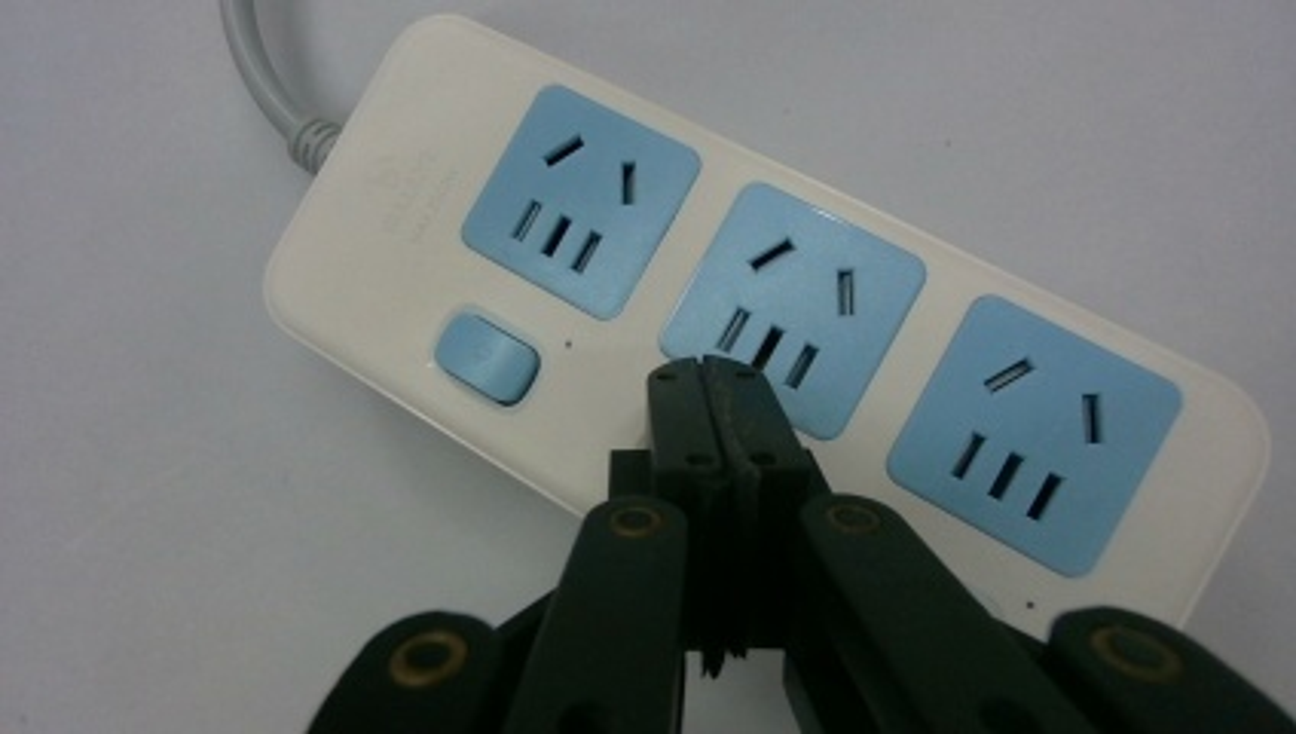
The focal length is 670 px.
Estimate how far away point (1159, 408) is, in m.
0.100
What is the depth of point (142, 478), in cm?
15.8
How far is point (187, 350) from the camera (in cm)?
16.0
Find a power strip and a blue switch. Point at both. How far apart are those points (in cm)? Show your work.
Power strip: at (542, 240), depth ≈ 11.8 cm
Blue switch: at (484, 356), depth ≈ 11.6 cm
Gap in the image plane ≈ 2.3 cm
Depth gap = 11.8 − 11.6 = 0.2 cm
Distance = √(gap in the image plane² + depth gap²) = √(2.3² + 0.2²) = 2.3 cm
